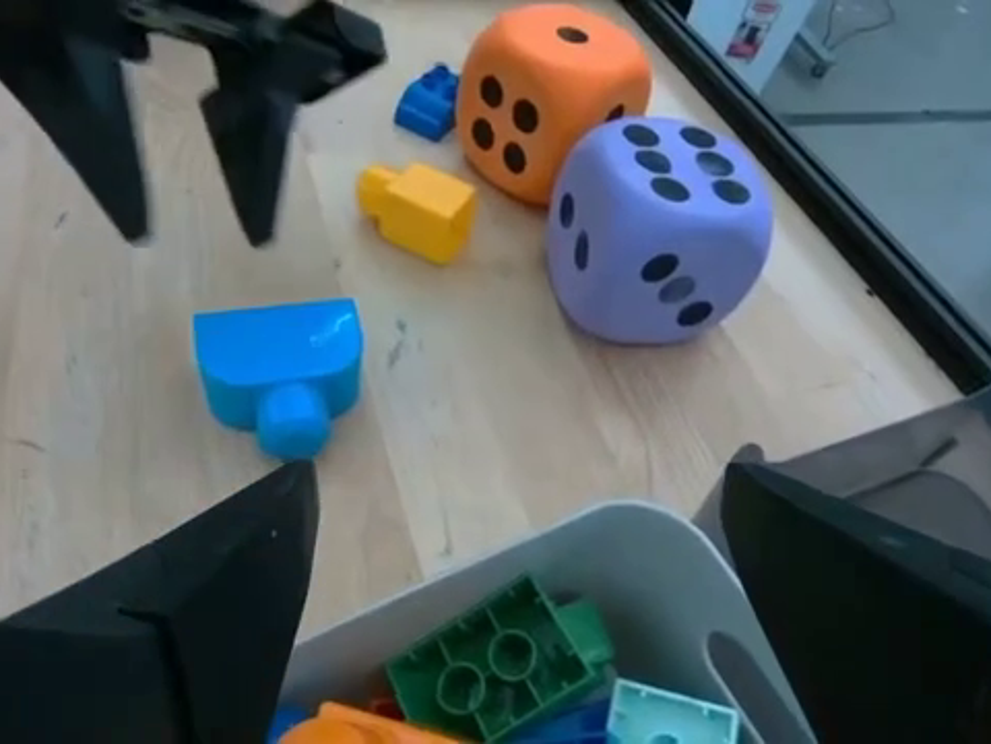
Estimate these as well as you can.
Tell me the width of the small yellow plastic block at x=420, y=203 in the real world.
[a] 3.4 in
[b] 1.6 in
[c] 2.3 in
[b]
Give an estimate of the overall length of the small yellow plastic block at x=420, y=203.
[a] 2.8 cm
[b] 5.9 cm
[b]
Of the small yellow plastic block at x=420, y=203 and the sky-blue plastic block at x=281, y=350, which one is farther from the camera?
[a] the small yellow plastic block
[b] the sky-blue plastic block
[a]
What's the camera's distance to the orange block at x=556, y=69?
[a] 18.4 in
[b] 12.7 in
[b]
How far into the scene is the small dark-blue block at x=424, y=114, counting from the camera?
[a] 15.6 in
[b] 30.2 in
[a]
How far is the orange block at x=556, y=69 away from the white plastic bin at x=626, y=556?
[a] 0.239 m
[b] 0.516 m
[a]
